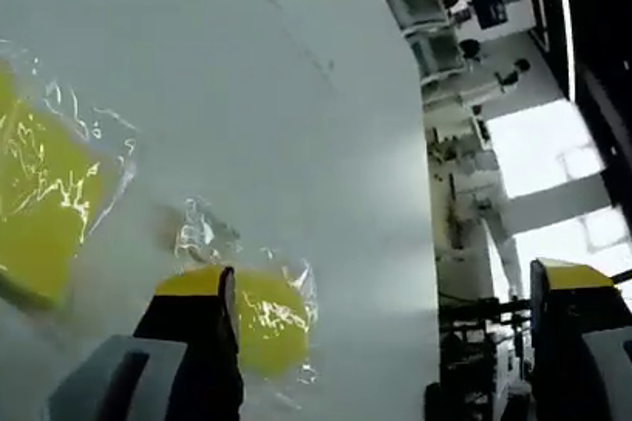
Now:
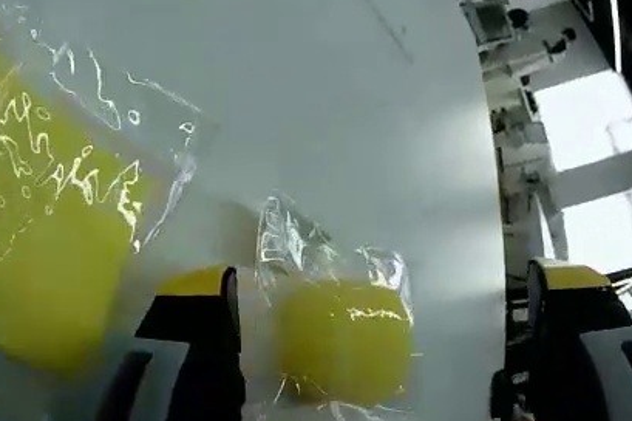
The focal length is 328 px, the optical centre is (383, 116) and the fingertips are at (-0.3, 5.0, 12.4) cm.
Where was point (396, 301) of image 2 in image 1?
[296, 298]
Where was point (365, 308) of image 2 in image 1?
[262, 295]
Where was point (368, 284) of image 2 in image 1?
[269, 279]
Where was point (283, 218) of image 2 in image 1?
[198, 215]
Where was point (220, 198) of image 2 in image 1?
[154, 200]
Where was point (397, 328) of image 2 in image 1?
[296, 324]
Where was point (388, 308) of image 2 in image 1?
[287, 304]
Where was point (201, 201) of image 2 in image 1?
[139, 201]
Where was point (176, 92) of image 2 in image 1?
[127, 119]
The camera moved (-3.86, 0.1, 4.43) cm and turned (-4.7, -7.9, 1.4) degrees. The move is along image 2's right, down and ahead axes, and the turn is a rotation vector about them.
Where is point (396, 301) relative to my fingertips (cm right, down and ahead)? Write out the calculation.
In image 1: (296, 298)
Lens distortion: too large to triangulate
Depth by eye ≈ 17.2 cm
Right of the camera ≈ 0.7 cm
Down from the camera ≈ 10.9 cm
From the fingertips = (right, down, depth) - fingertips = (0.7, 10.9, 17.2) - (-0.3, 5.0, 12.4) = (1.0, 5.9, 4.8) cm
Is that point where the fingertips would close? no
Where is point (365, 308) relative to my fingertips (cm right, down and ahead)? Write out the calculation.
In image 1: (262, 295)
Lens distortion: too large to triangulate
Depth by eye ≈ 14.6 cm
Right of the camera ≈ -0.9 cm
Down from the camera ≈ 9.8 cm
From the fingertips = (right, down, depth) - fingertips = (-0.9, 9.8, 14.6) - (-0.3, 5.0, 12.4) = (-0.6, 4.8, 2.2) cm
Is that point where the fingertips would close? no
